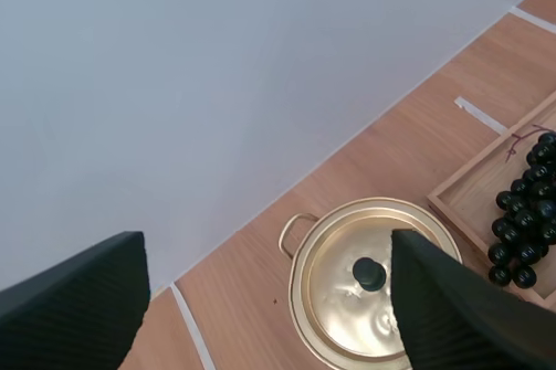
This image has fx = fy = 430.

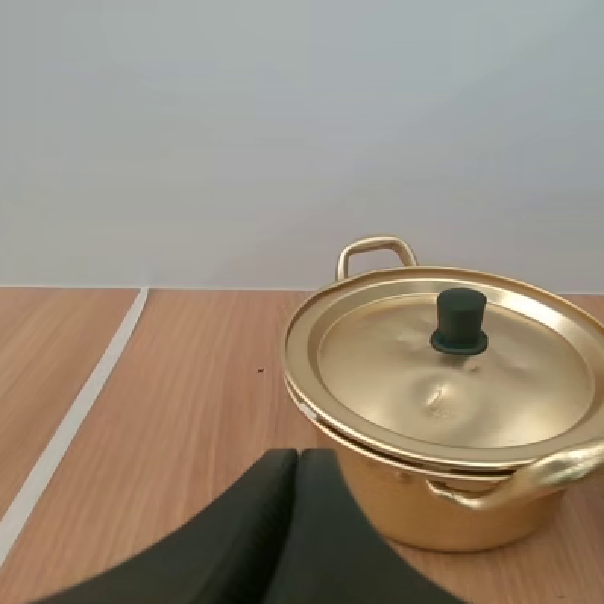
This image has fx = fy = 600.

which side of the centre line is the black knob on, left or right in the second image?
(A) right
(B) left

A

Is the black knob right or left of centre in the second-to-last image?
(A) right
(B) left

A

